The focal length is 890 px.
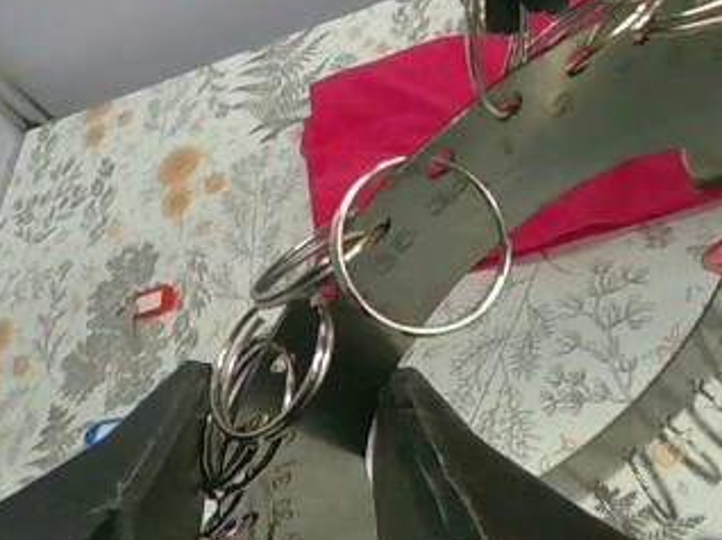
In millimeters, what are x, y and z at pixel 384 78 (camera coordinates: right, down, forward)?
(17, -141, 653)

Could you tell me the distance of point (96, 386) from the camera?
662 millimetres

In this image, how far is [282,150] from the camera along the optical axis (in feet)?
2.315

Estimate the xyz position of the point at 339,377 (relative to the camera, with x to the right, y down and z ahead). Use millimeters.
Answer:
(-3, 16, 131)

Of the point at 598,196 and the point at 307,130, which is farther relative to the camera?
the point at 307,130

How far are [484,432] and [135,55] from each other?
22.79 inches

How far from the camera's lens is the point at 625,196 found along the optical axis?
522 millimetres

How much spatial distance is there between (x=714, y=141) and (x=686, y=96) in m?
0.012

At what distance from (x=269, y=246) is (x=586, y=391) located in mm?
268

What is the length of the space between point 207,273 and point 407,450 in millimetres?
575

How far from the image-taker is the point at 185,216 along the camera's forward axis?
71.9 centimetres

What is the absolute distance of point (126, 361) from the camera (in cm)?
66.1

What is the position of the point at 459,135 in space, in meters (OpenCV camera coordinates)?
(0.014, -0.019, 0.123)

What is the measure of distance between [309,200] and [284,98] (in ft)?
0.470

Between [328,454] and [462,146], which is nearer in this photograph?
[328,454]

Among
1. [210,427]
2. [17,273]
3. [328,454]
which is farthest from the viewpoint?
[17,273]

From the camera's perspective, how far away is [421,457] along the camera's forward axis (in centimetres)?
10.3

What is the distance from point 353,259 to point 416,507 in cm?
4.6

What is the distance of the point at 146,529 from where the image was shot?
0.078m

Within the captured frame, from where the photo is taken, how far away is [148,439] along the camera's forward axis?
103 millimetres

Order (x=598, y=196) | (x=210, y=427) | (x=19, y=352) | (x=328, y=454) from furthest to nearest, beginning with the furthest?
(x=19, y=352) > (x=598, y=196) > (x=210, y=427) > (x=328, y=454)

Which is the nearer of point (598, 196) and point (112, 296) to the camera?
point (598, 196)

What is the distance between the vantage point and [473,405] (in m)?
0.510
